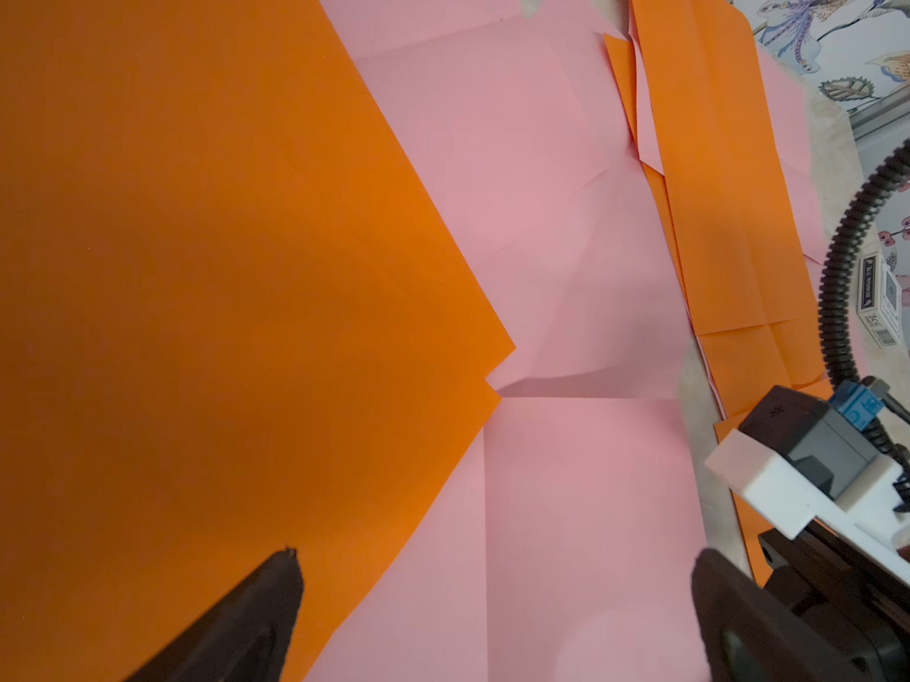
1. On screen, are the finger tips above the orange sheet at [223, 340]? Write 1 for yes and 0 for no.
0.
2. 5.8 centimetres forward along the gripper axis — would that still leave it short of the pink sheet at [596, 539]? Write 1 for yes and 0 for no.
1
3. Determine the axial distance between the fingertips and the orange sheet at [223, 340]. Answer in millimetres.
60 millimetres.
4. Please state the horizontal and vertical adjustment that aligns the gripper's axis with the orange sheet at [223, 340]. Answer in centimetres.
Left 9.3 centimetres, then up 2.9 centimetres.
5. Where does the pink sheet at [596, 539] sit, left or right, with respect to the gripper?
Right.
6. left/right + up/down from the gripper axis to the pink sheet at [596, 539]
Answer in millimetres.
Right 51 millimetres, then down 87 millimetres.
